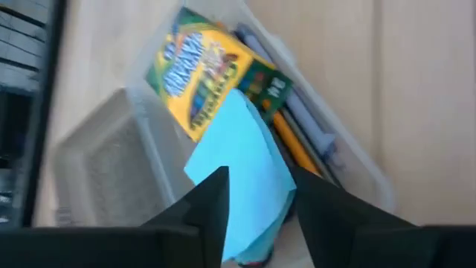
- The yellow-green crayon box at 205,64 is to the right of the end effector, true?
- No
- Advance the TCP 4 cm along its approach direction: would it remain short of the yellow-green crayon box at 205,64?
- Yes
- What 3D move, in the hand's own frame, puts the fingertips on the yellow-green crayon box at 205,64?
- Left 3.4 cm, up 4.5 cm, forward 7.5 cm
